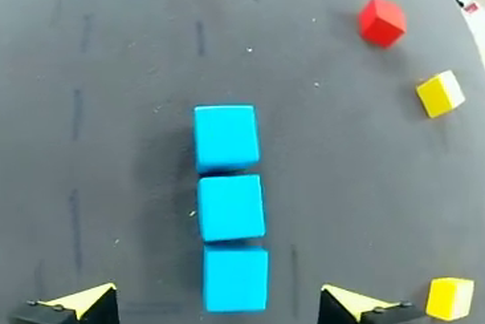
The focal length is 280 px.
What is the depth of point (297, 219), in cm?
16.7
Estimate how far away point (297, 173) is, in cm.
17.0
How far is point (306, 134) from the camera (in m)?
0.174
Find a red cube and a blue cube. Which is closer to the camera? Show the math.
Red cube: at (380, 19), depth: about 16.2 cm
Blue cube: at (224, 129), depth: about 13.8 cm
Comparison: 13.8 < 16.2
Answer: blue cube
